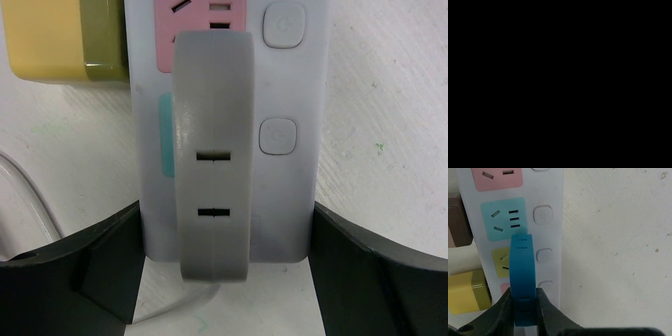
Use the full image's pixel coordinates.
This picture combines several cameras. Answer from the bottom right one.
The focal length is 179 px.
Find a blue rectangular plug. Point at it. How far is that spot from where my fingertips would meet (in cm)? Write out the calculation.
Where the fingertips would meet: at (526, 289), depth ≈ 14.8 cm
Blue rectangular plug: at (523, 264), depth ≈ 11.5 cm
Ahead = object depth − fingertip depth = 11.5 − 14.8 = -3.3 cm
Right of the fingertips ≈ -0.1 cm
Down from the fingertips ≈ -2.2 cm
Total distance = √(ahead² + right² + down²) = √((-3.3)² + (-0.1)² + (-2.2)²) = 4.0 cm
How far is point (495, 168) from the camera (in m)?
0.123
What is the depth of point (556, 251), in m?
0.168
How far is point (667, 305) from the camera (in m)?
0.350
